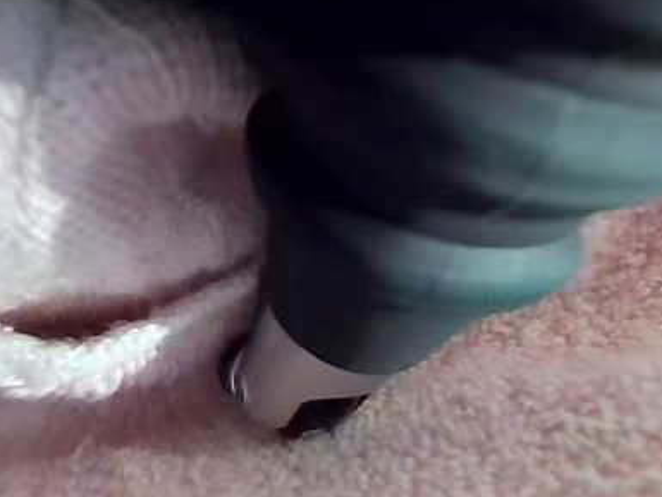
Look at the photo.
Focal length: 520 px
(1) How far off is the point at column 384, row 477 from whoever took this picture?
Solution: It's roughly 71 mm from the lens.
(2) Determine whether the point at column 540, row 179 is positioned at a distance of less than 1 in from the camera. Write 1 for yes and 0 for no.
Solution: 0
